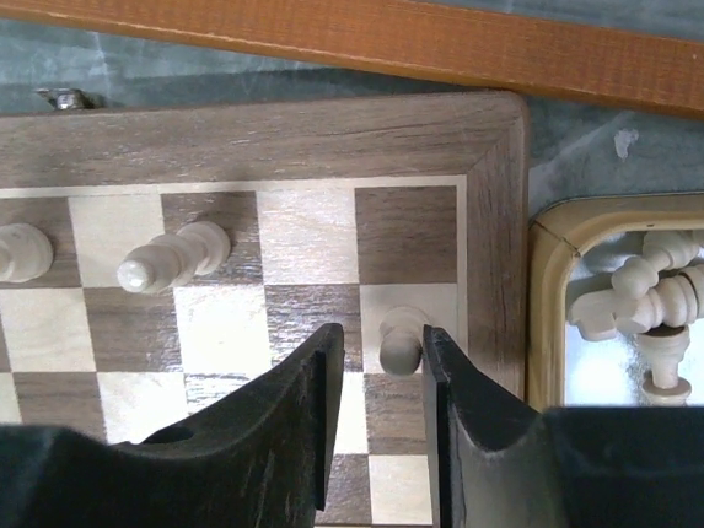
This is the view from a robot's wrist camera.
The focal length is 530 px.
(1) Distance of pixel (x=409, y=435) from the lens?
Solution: 18 centimeters
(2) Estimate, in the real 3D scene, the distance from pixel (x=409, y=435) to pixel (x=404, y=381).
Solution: 2 centimeters
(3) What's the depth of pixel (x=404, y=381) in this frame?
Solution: 17 centimeters
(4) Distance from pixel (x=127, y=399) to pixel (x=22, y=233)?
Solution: 6 centimeters
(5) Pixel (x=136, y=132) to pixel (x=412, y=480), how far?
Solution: 14 centimeters
